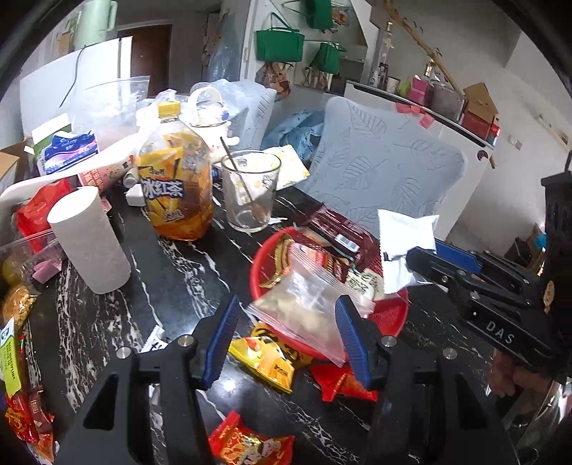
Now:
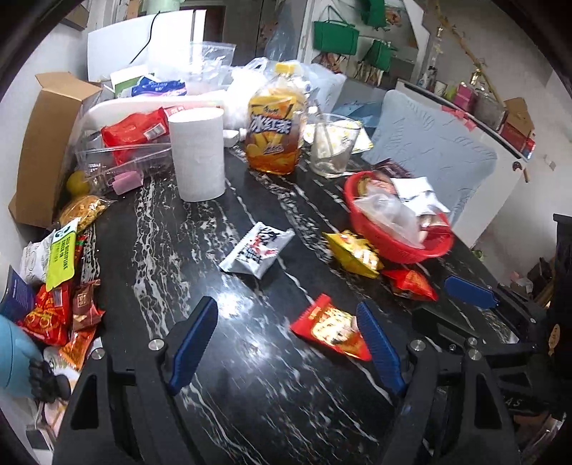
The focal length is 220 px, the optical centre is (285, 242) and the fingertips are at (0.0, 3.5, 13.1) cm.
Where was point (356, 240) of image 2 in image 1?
[266, 345]
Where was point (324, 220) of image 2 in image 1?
[238, 304]
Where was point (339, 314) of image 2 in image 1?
[246, 440]
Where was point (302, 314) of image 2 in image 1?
[212, 432]
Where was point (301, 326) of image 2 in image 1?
[211, 445]
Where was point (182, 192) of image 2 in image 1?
[88, 284]
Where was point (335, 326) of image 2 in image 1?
[244, 451]
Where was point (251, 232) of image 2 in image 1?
[151, 337]
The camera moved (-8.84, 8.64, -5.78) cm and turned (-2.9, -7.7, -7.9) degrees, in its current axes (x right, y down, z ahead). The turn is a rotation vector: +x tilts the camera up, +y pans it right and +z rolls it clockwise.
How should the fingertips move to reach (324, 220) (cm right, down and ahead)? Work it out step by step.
In image 1: (238, 304)
Lens distortion: small
With the camera's turn undone = (238, 304) rotated by (2.9, 7.7, 7.9) degrees = (262, 286)
Parallax in y = 286 - 220 = 66 px
Pixels from centre = 286 - 242 = 44 px
Depth = (focal length × move down - pixels from centre × move ahead) / parallax = (220 × 8.64 - 44 × (-5.78)) / 66 = (1900.8 - (-254.32)) / 66 = 2155.12 / 66 = 32.7 cm
Right of the camera = (x - centre x) × depth / focal length = (324 - 285) × 32.7 / 220 = 5.8 cm
Down from the camera = (y - centre y) × depth / focal length = (220 - 242) × 32.7 / 220 = -3.3 cm
From the fingertips = (right, down, depth) - fingertips = (5.8, -3.3, 32.7) - (0.0, 3.5, 13.1) = (5.8, -6.8, 19.6) cm
If I closed now, would that point be between the fingertips? no
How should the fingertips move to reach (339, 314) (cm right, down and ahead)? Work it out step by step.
In image 1: (246, 440)
Lens distortion: too large to triangulate
Depth ≈ 19.8 cm
Right of the camera ≈ 5.2 cm
Down from the camera ≈ 6.9 cm
From the fingertips = (right, down, depth) - fingertips = (5.2, 6.9, 19.8) - (0.0, 3.5, 13.1) = (5.2, 3.4, 6.7) cm
If I closed now, would that point be between the fingertips? no
